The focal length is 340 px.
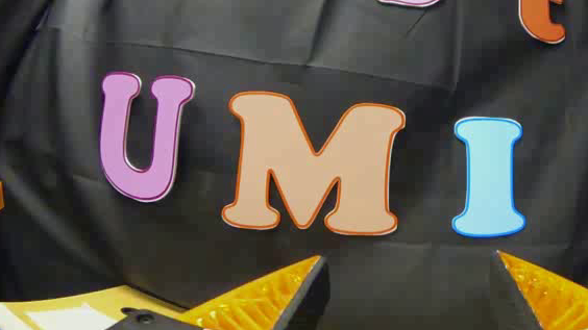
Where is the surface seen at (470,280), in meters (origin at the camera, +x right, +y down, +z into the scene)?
(0.336, 0.288, 0.585)

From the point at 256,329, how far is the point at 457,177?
2.007 ft

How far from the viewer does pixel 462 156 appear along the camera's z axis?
608 millimetres

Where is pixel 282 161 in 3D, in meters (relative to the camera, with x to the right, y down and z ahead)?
(-0.024, -0.006, 0.674)

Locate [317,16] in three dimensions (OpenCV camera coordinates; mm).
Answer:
(33, -357, 651)

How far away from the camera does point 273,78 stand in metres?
0.675

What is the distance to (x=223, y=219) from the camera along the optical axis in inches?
28.51

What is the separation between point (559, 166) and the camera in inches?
22.26

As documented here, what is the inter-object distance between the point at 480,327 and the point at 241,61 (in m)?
0.846

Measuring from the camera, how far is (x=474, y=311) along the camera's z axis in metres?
0.583

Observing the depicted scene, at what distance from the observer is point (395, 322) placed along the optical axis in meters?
0.633

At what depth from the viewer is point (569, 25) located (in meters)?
0.564

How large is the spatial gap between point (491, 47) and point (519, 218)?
43.7cm

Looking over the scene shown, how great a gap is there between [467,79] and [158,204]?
2.568 ft

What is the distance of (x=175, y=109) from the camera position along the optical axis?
733mm

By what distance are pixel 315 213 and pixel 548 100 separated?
1.955 feet

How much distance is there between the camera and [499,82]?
598mm

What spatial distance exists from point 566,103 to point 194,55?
888mm
